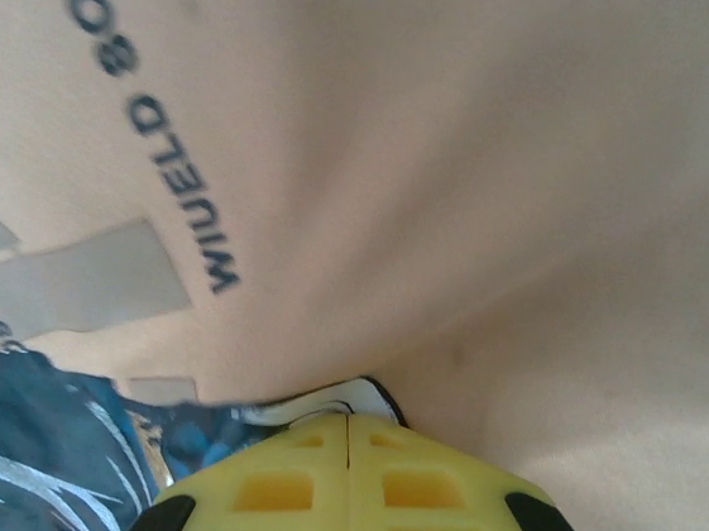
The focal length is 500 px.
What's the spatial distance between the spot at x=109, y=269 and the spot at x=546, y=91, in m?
roughly 0.072 m

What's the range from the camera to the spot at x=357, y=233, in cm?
roughly 7.0 cm

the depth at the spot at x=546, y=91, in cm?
roughly 5.7 cm

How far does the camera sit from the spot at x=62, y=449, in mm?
roughly 113 mm

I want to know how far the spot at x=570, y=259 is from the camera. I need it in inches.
roughly 2.6 in

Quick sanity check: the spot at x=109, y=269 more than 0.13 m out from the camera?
no

